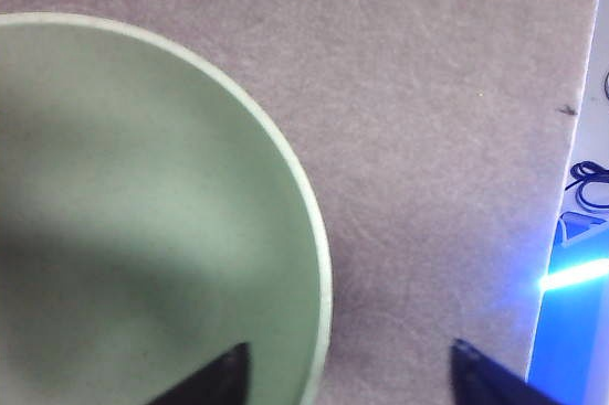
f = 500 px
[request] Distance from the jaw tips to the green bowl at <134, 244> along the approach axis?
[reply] Approx. 9.2 cm
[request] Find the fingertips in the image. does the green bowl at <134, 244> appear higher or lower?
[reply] Higher
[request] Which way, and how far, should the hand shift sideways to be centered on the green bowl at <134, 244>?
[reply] Left by 9.4 cm
